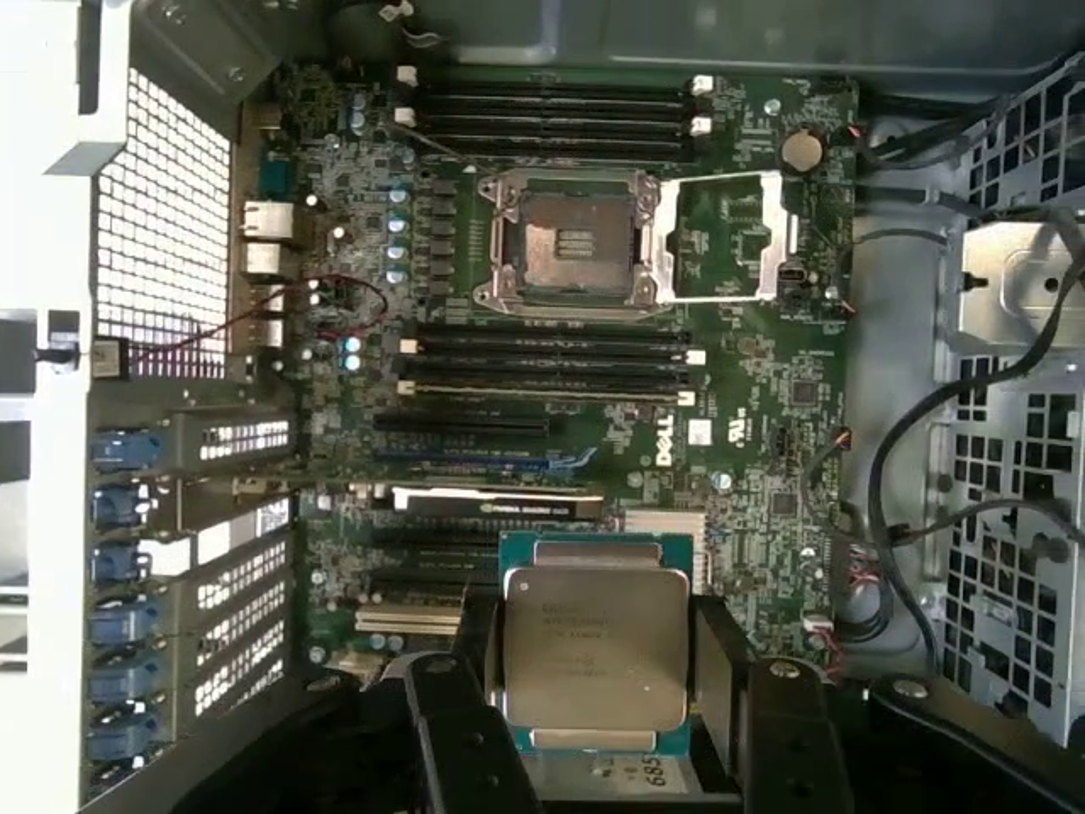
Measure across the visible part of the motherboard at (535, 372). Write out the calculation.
Actual size ≈ 29.3 cm
Edge pixels: (284, 368), (843, 377)
Apparent size = √((843 - 284)² + (377 - 368)²) = 559 px
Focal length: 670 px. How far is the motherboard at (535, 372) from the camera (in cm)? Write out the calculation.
Distance from the camera = focal length · actual size / apparent size = 670 · 29.3 / 559 = 35.1 cm
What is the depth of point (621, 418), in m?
0.351
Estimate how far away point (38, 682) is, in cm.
20.4
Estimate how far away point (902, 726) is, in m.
0.102
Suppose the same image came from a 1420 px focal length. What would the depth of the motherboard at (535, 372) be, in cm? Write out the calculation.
Distance from the camera = focal length · actual size / apparent size = 1420 · 29.3 / 559 = 74.4 cm
